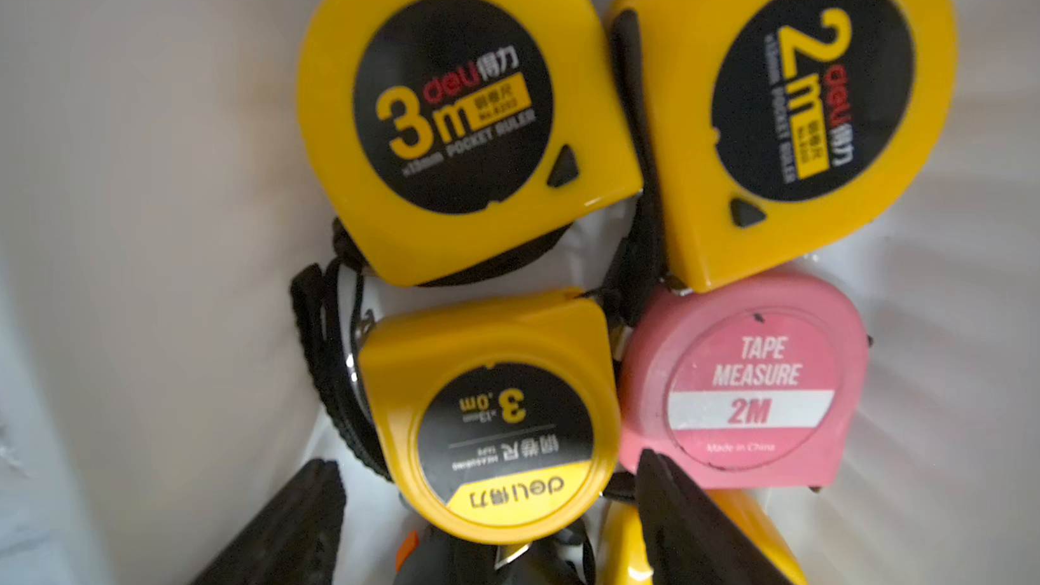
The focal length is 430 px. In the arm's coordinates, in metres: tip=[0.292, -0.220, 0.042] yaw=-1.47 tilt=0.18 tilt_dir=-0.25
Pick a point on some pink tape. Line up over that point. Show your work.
Pink tape: at (746, 379)
Spot straight below the gripper: (490, 466)
Gap right in the picture: about 0.062 m
Gap up in the picture: about 0.016 m
Picture right, in the arm's axes = (cos(yaw), sin(yaw)) = (cos(-1.47), sin(-1.47)) = (0.101, -0.995)
Picture up, in the arm's axes = (-sin(yaw), cos(yaw)) = (0.995, 0.101)
Move = gap right * picture right + gap up * picture up = 0.062 * (0.101, -0.995) + 0.016 * (0.995, 0.101) = (0.022, -0.060) m
Target = tip + move = (0.292, -0.220) + (0.022, -0.060) = (0.314, -0.280) m
Distance to move = sqrt(0.022^2 + (-0.060)^2) = 0.064 m
Lined up to begin with (within 0.02 m)? 0.064 >= 0.02, so no
